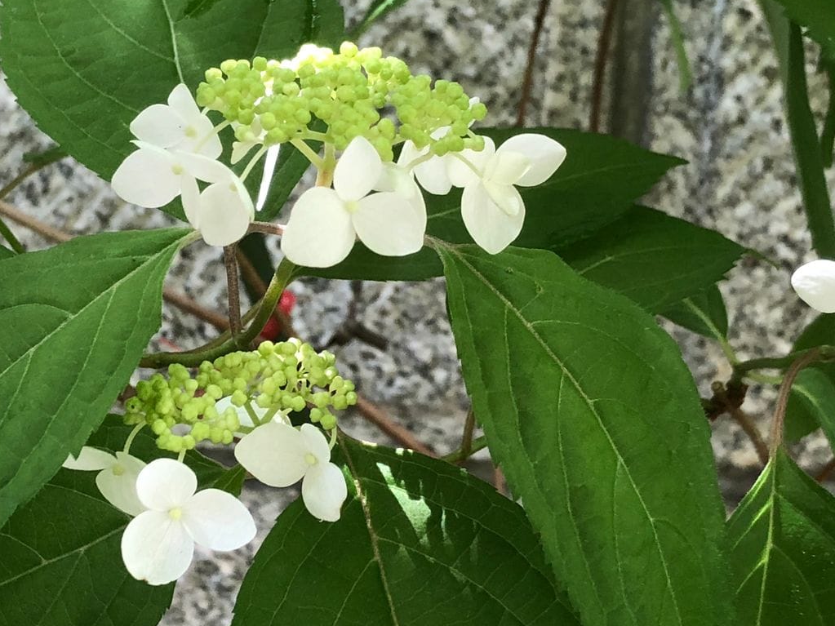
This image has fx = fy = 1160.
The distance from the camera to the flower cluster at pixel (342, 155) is 7 inches.
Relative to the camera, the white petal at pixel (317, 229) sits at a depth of 8 inches.
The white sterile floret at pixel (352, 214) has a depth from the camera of 8 inches.
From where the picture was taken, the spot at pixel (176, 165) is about 8 inches away.
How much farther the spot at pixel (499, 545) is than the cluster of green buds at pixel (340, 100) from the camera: 2 inches.
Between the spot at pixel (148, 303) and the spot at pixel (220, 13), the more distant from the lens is the spot at pixel (220, 13).
